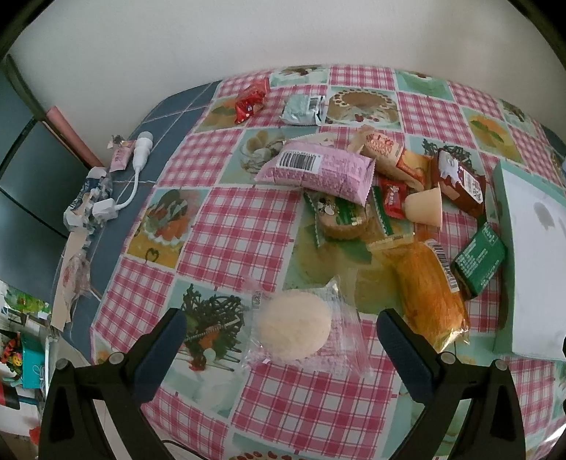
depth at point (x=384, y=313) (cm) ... 9.2
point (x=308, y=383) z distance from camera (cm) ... 14.8
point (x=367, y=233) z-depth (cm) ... 20.4
